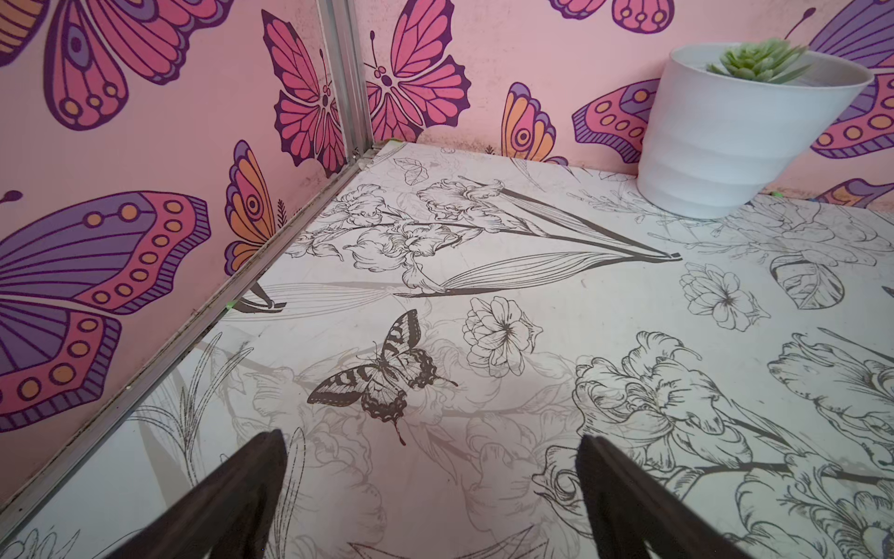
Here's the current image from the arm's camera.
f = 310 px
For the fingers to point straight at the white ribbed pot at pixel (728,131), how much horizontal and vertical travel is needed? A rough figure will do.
right 23 centimetres / up 7 centimetres
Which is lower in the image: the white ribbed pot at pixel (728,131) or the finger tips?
the finger tips
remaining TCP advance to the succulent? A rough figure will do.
23 centimetres
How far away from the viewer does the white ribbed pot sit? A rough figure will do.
24 centimetres
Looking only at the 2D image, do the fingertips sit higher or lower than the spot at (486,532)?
higher
